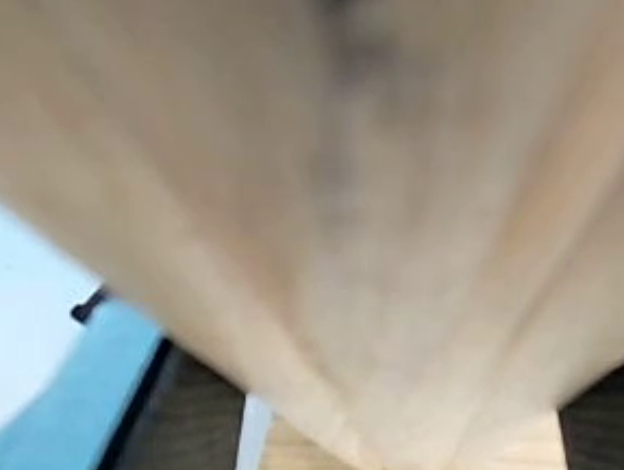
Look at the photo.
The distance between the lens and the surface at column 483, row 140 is 0.051 m.
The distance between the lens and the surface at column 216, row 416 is 0.081 m.
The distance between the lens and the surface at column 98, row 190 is 0.060 m.
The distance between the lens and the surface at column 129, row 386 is 0.068 m.
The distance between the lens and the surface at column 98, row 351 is 0.073 m.
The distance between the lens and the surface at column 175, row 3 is 0.047 m.
